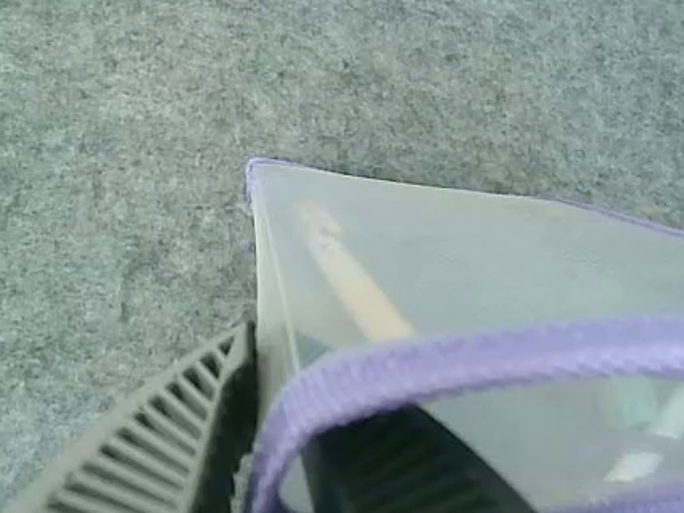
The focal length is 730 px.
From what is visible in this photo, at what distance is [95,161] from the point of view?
0.279 metres

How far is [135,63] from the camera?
295 mm

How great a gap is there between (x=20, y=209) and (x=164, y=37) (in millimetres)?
94

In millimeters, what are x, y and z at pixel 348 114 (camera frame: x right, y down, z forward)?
(3, -61, 313)

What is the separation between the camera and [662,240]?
32.1 centimetres

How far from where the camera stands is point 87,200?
0.899 feet

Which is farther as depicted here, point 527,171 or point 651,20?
point 651,20

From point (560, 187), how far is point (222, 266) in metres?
0.155

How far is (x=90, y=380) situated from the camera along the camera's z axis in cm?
25.6

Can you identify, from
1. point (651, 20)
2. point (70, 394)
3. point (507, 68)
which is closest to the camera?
point (70, 394)

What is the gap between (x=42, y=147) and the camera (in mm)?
276

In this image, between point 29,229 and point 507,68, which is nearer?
point 29,229

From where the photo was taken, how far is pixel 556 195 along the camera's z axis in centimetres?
32.6

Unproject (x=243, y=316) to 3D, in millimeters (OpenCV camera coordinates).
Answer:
(-37, 22, 274)

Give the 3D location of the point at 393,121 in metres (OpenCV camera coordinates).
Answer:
(0.023, -0.059, 0.317)

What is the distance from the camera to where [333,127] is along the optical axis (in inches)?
12.17

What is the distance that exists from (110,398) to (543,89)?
9.19 inches

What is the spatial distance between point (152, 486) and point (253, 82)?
238mm

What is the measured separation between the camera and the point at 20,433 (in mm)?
246

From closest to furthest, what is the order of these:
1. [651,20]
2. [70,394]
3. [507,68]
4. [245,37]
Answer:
[70,394]
[245,37]
[507,68]
[651,20]

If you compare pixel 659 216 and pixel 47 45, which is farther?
pixel 659 216

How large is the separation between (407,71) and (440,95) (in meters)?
0.018

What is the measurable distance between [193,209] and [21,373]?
0.085 m
